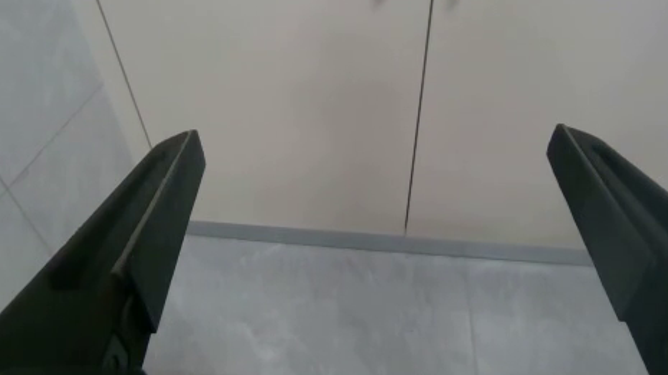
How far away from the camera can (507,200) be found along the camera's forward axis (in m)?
0.720

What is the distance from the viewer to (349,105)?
62.1 centimetres

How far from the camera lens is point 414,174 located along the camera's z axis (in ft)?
2.299

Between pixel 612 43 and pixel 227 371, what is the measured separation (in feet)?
2.315

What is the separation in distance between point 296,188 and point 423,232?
0.227 m

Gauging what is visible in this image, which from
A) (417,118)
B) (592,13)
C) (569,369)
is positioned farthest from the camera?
(569,369)

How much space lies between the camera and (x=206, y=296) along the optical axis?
0.834m

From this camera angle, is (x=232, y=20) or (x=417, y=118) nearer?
(x=232, y=20)

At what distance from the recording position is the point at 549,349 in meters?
0.766

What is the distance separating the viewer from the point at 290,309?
0.820 m

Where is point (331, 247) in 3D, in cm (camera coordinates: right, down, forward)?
(-0.4, 11.5, 90.7)

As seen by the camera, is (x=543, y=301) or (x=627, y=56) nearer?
(x=627, y=56)

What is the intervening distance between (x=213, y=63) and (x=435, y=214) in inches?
16.26

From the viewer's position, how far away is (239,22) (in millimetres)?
548

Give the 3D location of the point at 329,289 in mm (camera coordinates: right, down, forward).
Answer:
(-6, 182, 846)

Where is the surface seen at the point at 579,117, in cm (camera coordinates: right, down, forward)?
(32.2, -9.2, 59.7)

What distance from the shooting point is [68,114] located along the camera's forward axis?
0.577 m

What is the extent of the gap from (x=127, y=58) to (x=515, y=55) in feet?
1.586

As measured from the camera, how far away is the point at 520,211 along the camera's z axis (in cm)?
73.5

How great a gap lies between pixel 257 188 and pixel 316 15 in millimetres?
312

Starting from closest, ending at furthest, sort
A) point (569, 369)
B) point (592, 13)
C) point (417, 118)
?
point (592, 13) < point (417, 118) < point (569, 369)

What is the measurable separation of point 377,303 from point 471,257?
21.0cm

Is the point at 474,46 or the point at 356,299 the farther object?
the point at 356,299
